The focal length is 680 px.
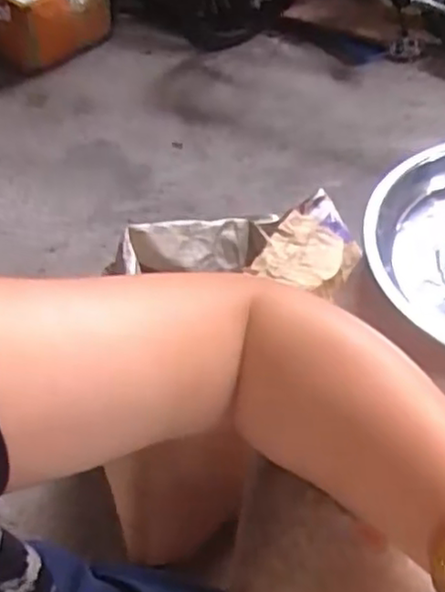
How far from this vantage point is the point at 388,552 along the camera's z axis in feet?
1.019

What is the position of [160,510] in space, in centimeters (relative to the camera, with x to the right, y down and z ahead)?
(-9.4, 32.6, 101.5)

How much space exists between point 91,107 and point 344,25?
0.774 m

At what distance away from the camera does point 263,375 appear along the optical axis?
0.309 m

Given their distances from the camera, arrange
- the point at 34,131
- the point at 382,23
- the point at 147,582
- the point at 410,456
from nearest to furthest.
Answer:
the point at 410,456, the point at 147,582, the point at 34,131, the point at 382,23

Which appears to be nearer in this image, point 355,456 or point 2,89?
point 355,456

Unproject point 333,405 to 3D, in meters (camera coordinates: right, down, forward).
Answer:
(0.048, 0.048, 0.292)

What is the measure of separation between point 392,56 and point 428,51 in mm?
103

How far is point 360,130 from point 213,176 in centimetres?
40.9

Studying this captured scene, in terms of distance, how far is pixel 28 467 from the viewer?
26.2 cm

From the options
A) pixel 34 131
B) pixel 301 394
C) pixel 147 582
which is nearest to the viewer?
pixel 301 394

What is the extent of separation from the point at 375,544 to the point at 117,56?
158.6 cm

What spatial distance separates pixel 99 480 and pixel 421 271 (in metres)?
0.735

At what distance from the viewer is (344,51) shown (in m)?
1.890

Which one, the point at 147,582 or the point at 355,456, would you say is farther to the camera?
the point at 147,582

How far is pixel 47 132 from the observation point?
1.622 m

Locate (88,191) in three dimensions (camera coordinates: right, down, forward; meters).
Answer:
(-0.308, -0.239, 1.593)

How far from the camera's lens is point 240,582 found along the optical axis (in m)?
0.314

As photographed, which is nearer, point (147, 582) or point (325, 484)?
point (325, 484)

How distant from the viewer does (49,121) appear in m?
1.631

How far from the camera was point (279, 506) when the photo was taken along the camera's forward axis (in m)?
0.334

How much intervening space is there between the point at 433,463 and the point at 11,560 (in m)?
0.168

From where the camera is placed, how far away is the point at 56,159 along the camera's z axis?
160.2cm
